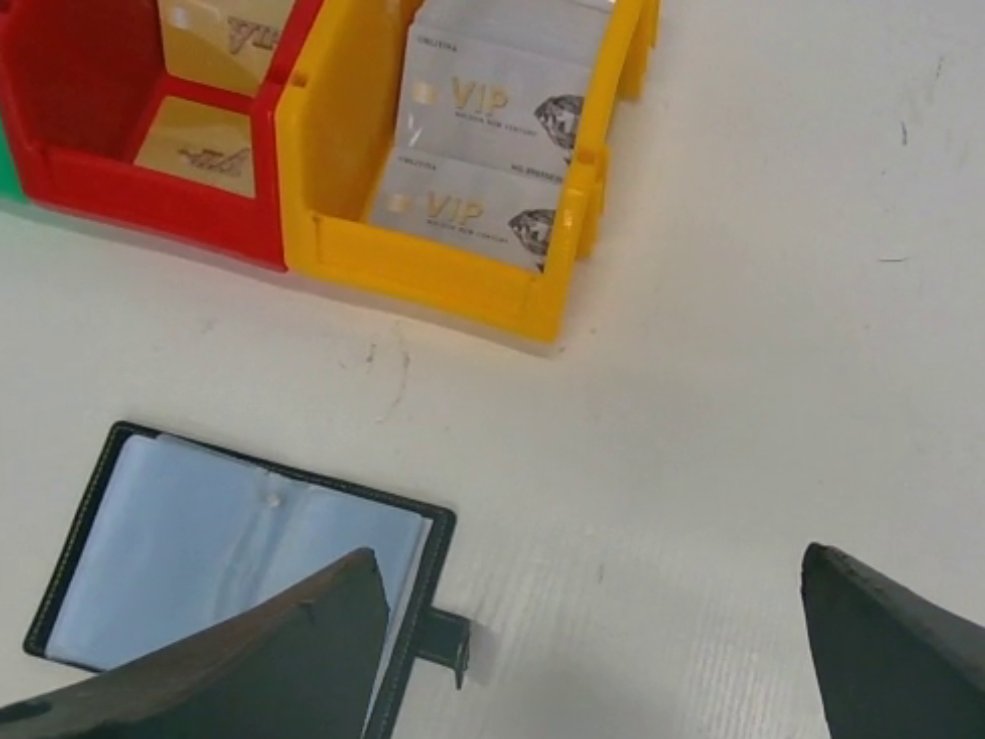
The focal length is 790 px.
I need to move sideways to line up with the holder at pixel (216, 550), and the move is 16cm left.
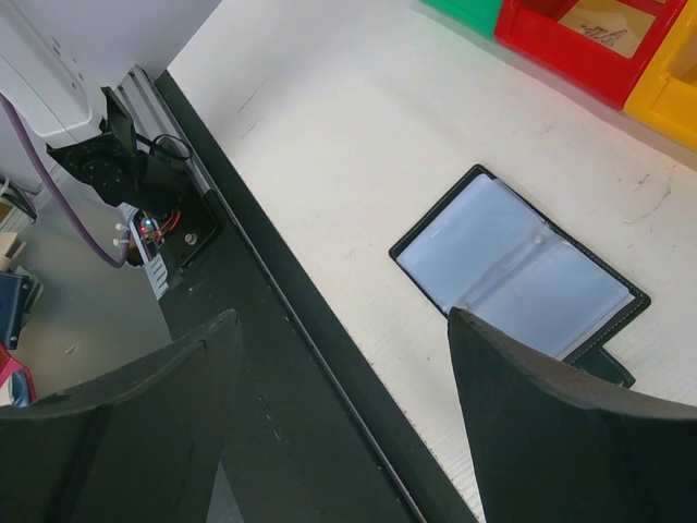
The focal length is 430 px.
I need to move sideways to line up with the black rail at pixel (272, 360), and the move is 7cm left.
